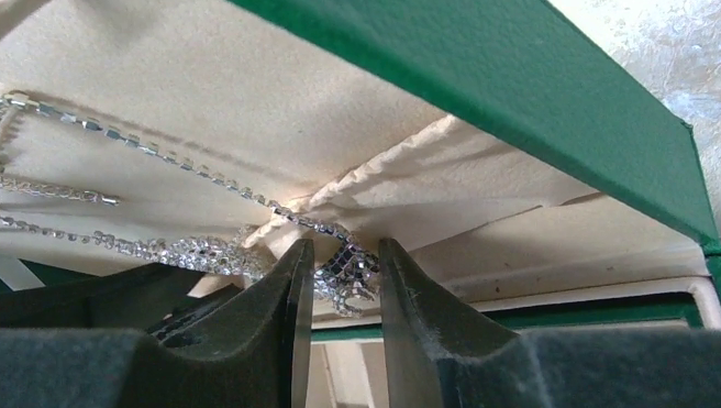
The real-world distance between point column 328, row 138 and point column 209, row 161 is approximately 3.2 centimetres.
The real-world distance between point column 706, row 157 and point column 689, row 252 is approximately 6.4 centimetres.
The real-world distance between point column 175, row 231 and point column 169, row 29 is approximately 10.3 centimetres.
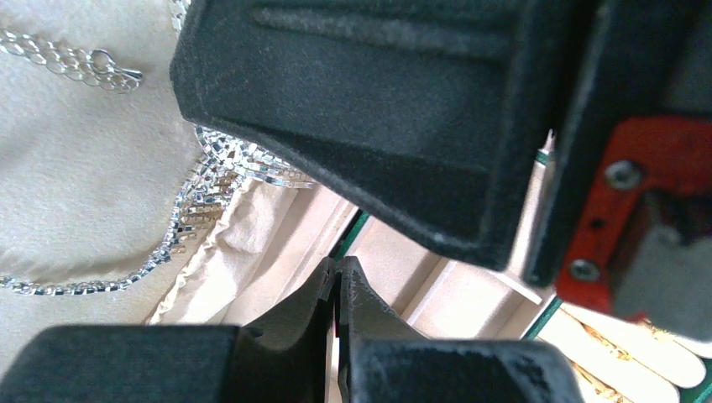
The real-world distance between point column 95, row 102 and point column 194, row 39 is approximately 2.7 centimetres.
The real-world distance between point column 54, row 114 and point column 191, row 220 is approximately 4.2 centimetres.
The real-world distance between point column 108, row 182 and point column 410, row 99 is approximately 7.7 centimetres.
